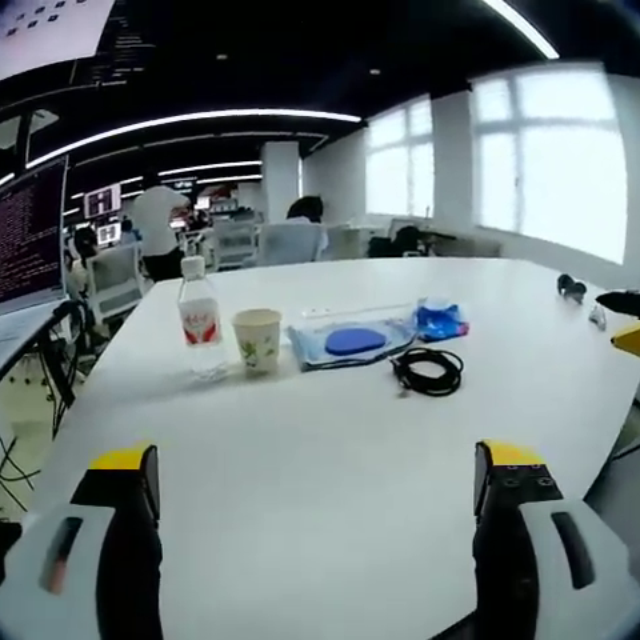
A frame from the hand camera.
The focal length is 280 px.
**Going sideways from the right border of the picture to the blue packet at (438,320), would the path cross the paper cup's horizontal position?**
no

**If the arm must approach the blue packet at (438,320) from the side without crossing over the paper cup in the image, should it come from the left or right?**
right

